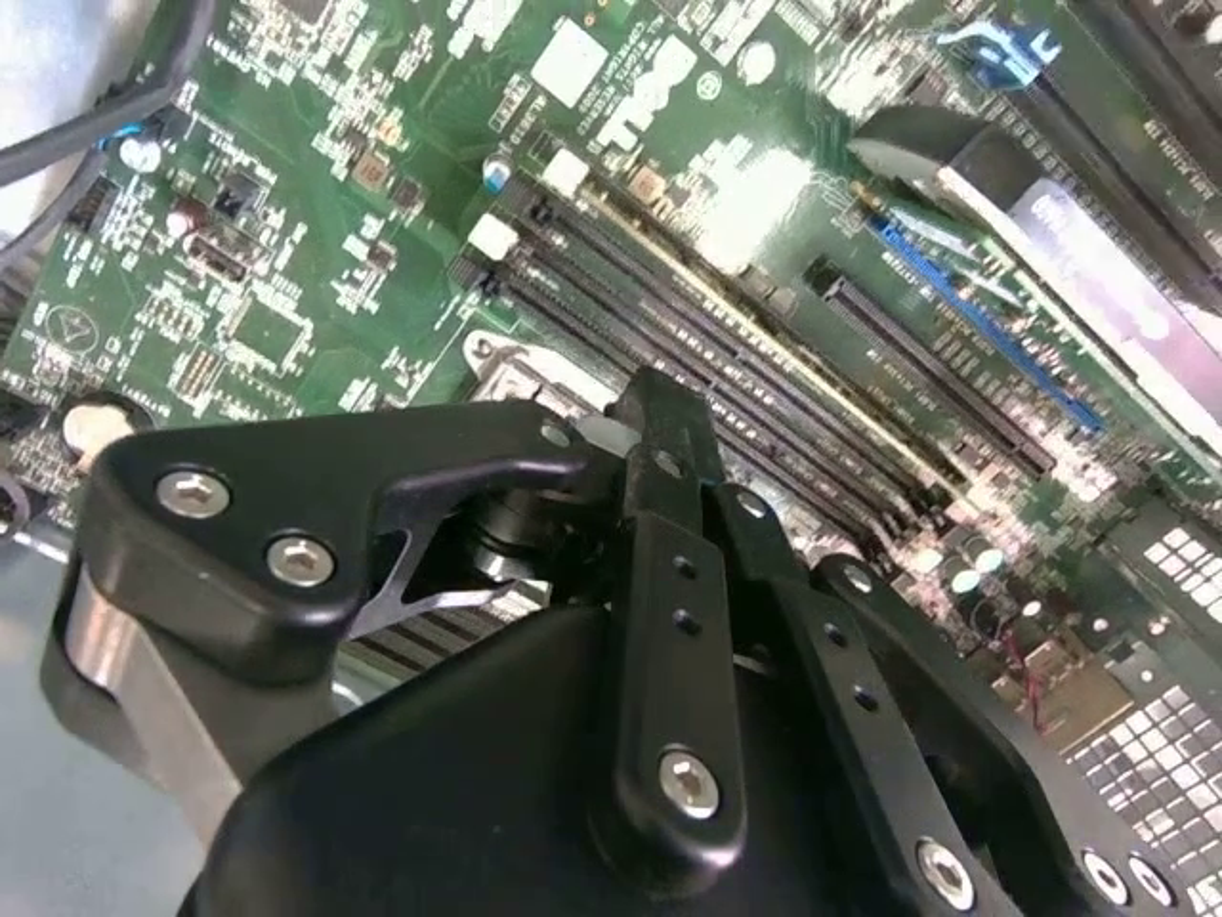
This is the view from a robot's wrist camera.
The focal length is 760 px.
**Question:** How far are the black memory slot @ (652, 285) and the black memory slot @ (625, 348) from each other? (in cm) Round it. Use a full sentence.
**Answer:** Measured point to point, the black memory slot @ (652, 285) and the black memory slot @ (625, 348) are 2 cm apart.

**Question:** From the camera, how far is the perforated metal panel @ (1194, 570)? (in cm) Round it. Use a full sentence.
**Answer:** In this image, the depth of the perforated metal panel @ (1194, 570) is roughly 21 cm.

